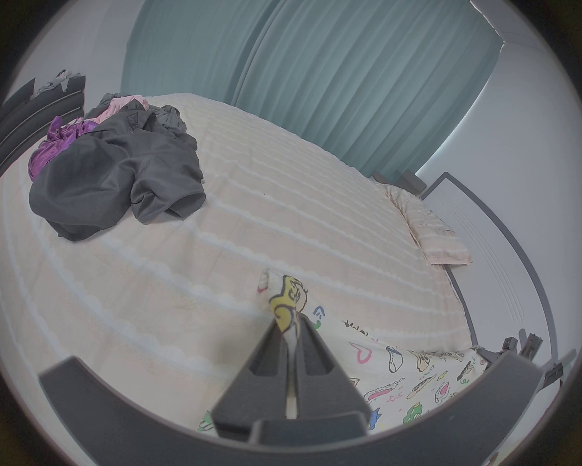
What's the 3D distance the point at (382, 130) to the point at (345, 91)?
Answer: about 428 mm
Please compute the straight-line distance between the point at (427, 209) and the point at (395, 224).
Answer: about 573 mm
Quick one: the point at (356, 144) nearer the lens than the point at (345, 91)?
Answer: nope
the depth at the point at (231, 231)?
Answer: about 239 mm
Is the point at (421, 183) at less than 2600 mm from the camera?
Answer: yep
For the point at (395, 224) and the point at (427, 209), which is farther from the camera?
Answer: the point at (427, 209)
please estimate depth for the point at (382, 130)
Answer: about 1035 mm
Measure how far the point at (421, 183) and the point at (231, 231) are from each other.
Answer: about 1566 mm
